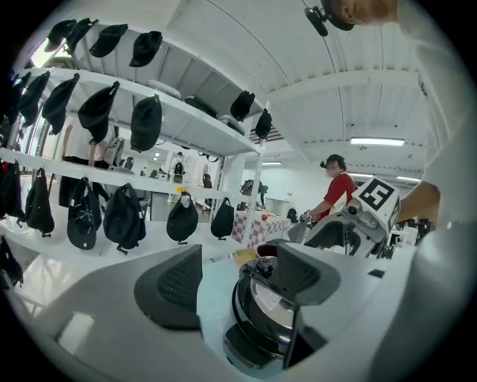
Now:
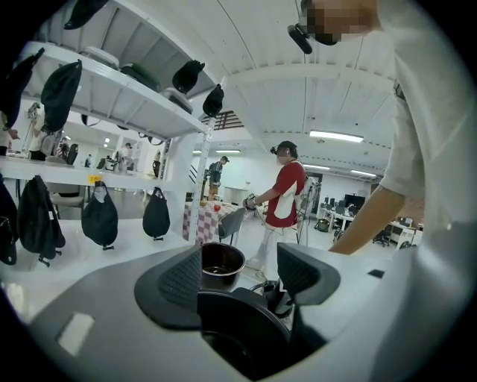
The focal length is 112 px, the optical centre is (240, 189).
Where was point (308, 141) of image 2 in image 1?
[351, 149]
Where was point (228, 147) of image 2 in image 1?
[269, 159]
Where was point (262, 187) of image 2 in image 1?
[304, 199]
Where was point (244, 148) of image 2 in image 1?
[284, 159]
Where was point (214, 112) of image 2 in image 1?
[265, 134]
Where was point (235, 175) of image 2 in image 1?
[277, 187]
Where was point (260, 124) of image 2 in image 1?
[300, 136]
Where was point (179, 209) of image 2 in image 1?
hidden
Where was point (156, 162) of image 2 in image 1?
[206, 175]
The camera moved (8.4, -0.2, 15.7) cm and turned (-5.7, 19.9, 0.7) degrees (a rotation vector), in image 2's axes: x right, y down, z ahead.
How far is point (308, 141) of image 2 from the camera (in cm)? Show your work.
In image 1: (351, 149)
Lens distortion: too large to triangulate
Depth by eye: about 307.9 cm
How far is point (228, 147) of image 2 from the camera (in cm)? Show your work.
In image 1: (269, 159)
Lens distortion: small
Corrected for the turn = (269, 159) rotated by (5.7, -19.9, -0.7) degrees = (229, 148)
Shift in x = 229 - 228 = 1 px, too small to triangulate
Depth by eye: about 483.7 cm
